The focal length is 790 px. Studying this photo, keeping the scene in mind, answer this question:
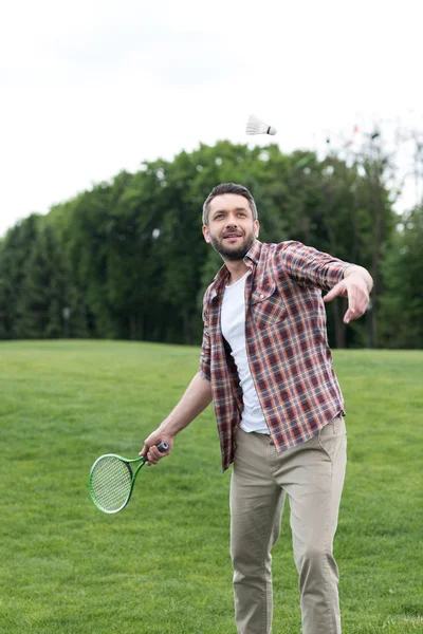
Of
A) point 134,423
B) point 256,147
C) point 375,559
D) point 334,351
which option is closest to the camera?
point 375,559

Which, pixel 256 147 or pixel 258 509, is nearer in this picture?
pixel 258 509

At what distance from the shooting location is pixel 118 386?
49.9ft

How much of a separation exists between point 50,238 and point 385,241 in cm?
2708

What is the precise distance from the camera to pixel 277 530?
4355 mm

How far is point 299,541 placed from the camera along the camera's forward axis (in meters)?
3.87

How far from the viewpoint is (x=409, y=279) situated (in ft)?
166

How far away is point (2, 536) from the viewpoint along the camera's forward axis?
791 centimetres

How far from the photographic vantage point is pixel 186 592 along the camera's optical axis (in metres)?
6.34

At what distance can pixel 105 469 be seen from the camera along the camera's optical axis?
4.93m

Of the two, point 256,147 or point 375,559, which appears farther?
point 256,147

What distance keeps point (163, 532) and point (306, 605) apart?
14.2 ft

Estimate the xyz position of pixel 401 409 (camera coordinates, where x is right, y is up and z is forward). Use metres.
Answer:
(3.17, -1.55, 13.26)

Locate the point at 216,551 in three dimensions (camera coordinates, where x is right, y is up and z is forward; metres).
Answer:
(0.05, -2.22, 7.50)

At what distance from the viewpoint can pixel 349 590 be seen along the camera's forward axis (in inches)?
250

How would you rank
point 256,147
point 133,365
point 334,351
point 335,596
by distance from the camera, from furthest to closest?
point 256,147 > point 334,351 > point 133,365 > point 335,596

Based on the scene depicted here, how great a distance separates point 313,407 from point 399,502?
5299 mm

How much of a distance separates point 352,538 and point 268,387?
14.0 feet

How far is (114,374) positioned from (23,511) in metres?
8.31

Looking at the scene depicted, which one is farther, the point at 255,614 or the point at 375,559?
the point at 375,559

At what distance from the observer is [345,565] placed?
702cm

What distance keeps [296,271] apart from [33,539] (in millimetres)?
5096

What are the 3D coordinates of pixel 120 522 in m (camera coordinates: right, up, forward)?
(-0.96, -2.16, 8.31)
